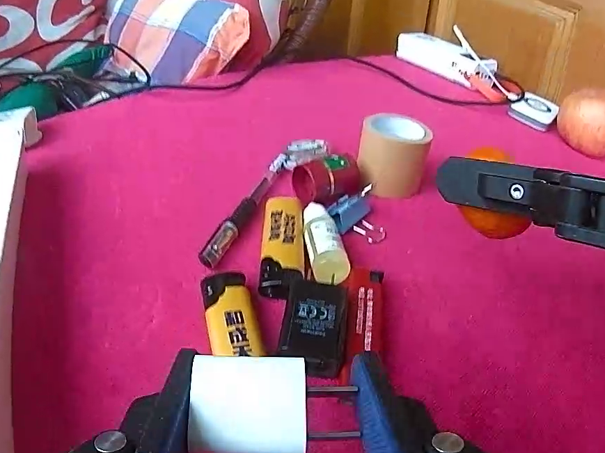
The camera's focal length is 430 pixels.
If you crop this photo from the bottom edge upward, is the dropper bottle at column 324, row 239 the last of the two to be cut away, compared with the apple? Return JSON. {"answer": "no"}
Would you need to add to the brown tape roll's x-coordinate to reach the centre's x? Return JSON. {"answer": "no"}
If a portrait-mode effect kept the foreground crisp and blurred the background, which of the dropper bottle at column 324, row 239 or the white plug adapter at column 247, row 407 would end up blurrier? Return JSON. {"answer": "the dropper bottle"}
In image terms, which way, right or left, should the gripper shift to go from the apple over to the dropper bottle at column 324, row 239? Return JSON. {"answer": "left"}
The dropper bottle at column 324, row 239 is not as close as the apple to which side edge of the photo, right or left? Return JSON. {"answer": "right"}
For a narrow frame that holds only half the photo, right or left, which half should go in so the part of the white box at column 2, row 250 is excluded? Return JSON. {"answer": "right"}
